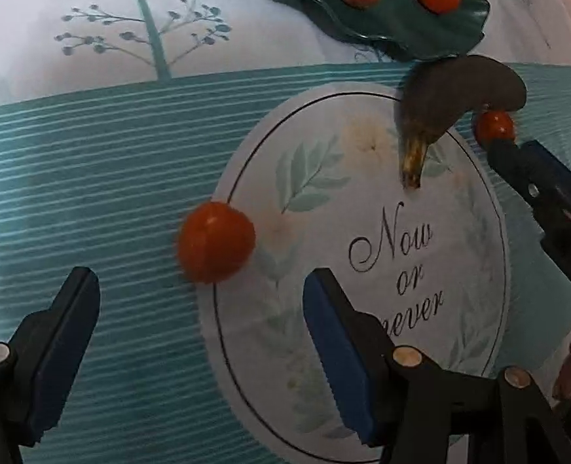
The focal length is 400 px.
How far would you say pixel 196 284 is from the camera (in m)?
0.156

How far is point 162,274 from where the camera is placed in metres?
0.151

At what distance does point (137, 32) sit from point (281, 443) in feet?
0.648

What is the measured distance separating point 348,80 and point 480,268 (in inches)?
5.39

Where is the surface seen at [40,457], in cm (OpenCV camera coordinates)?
(-8.9, 9.5, 12.0)

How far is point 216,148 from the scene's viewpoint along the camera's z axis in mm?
167

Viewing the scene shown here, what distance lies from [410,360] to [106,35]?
172mm

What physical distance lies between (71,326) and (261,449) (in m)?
0.110

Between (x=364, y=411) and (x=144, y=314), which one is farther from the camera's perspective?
(x=144, y=314)

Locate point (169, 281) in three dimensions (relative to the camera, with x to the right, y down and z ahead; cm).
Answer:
(-4.4, 2.0, 15.2)

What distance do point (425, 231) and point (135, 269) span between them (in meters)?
0.149

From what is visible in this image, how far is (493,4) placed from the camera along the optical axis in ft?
0.988

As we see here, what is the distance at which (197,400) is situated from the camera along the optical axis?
150 mm

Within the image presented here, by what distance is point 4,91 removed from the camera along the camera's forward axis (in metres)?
0.130

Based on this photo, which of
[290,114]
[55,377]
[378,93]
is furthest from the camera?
[378,93]

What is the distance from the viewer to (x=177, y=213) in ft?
0.514

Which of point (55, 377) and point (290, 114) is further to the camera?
point (290, 114)

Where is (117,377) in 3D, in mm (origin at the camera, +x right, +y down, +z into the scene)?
(-61, 58, 138)

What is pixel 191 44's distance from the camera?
169 mm

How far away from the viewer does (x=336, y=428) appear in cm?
17.5

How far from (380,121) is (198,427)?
172 mm

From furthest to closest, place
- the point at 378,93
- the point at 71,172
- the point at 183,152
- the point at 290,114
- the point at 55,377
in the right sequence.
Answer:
1. the point at 378,93
2. the point at 290,114
3. the point at 183,152
4. the point at 71,172
5. the point at 55,377

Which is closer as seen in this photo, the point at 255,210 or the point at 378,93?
the point at 255,210
